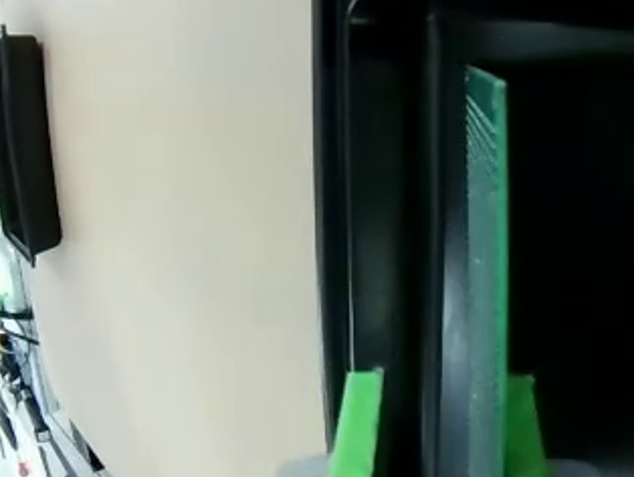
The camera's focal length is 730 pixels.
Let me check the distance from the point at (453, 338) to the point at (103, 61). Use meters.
0.286 m
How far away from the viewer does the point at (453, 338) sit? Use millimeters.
195 mm
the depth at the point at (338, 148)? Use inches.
7.1 in
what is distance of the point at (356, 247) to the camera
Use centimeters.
18.7 cm
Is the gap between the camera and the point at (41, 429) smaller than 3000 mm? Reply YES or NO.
YES
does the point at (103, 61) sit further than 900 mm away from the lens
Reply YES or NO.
NO
